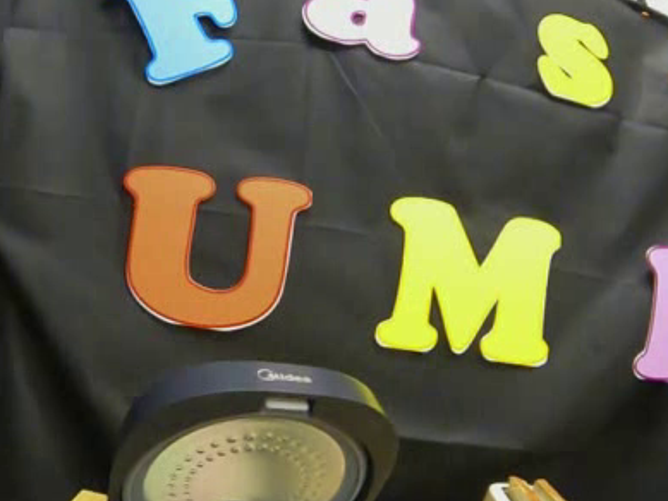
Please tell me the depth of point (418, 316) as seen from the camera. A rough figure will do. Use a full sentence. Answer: Point (418, 316) has a depth from the camera of 38 inches.
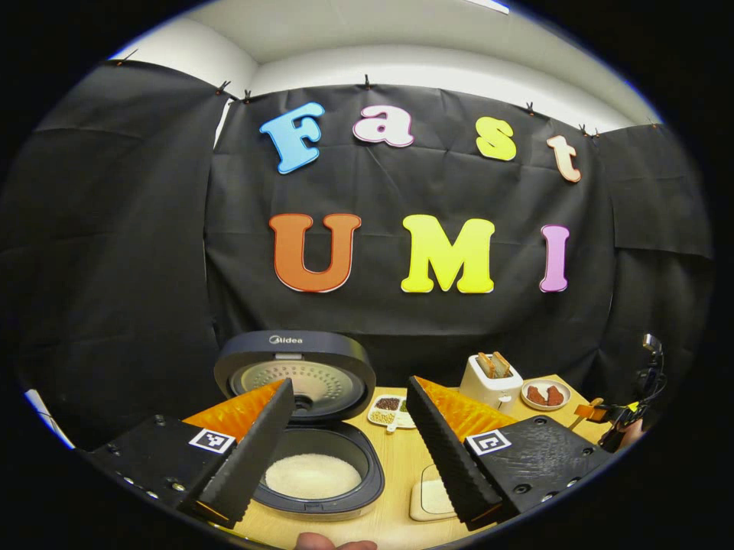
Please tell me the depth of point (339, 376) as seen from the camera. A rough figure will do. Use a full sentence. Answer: Point (339, 376) has a depth from the camera of 12 inches.
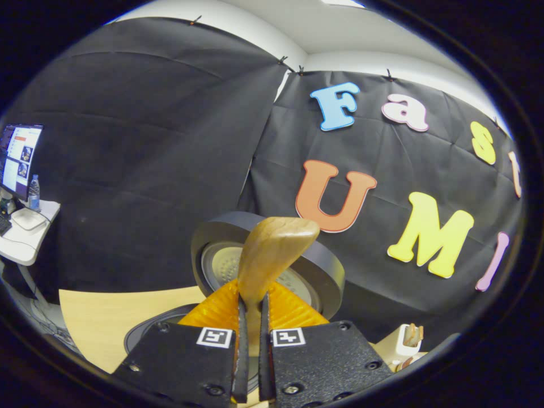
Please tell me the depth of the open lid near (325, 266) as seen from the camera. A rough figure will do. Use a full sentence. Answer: The open lid near (325, 266) has a depth from the camera of 5 inches.
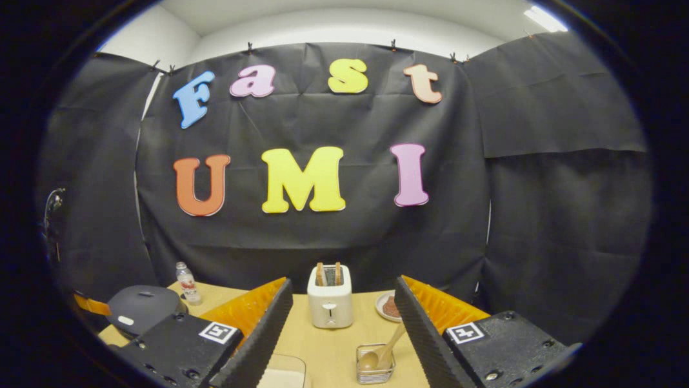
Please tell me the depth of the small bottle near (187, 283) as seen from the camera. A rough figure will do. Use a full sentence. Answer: The small bottle near (187, 283) has a depth from the camera of 19 inches.
